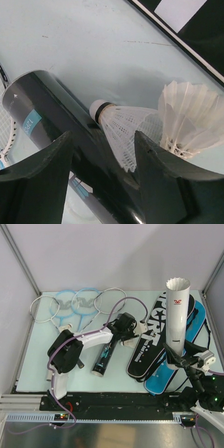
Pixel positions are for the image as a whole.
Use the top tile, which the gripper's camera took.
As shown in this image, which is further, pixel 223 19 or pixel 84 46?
pixel 84 46

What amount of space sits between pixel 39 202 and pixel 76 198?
22.3 cm

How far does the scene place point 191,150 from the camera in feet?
0.48

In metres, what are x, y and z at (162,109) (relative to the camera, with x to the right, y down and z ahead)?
(0.041, -0.002, 0.159)

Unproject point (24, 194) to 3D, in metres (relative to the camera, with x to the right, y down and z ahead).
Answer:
(-0.028, 0.027, 0.061)

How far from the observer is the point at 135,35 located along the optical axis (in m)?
0.19

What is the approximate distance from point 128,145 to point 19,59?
8.07 inches

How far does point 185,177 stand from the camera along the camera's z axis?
0.206 ft

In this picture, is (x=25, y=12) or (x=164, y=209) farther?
(x=25, y=12)

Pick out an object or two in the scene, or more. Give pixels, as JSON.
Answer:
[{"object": "feather shuttlecock", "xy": [198, 122]}, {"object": "white mesh shuttlecock", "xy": [119, 133]}]

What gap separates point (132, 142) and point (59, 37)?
0.511ft

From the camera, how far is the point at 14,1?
0.816 ft

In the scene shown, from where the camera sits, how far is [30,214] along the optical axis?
6.7 centimetres

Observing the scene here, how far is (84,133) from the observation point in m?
0.18

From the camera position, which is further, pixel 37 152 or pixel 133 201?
pixel 133 201

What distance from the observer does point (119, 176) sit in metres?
0.17

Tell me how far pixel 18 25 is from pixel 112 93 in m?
0.16

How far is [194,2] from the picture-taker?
0.15 meters
